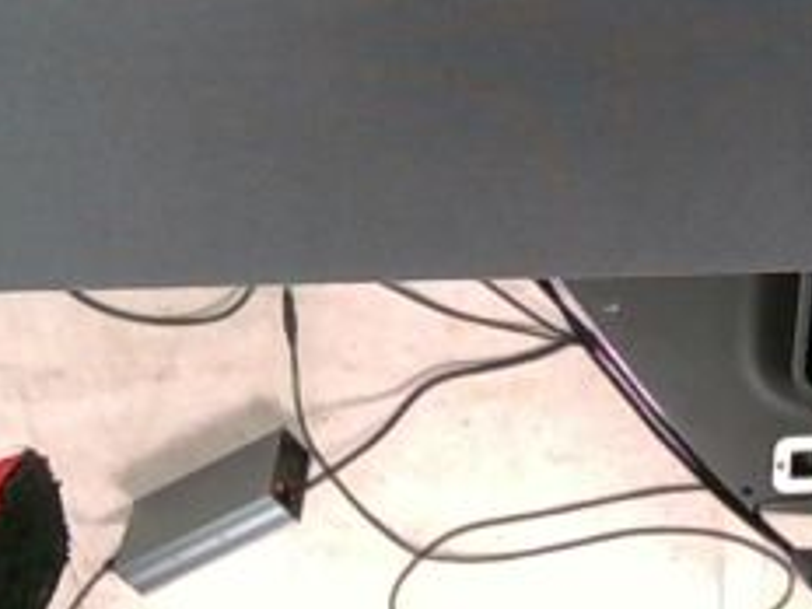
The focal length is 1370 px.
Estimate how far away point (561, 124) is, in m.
0.237
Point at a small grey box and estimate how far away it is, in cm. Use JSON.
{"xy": [208, 512], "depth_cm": 134.5}
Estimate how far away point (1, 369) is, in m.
1.324
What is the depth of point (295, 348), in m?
1.292
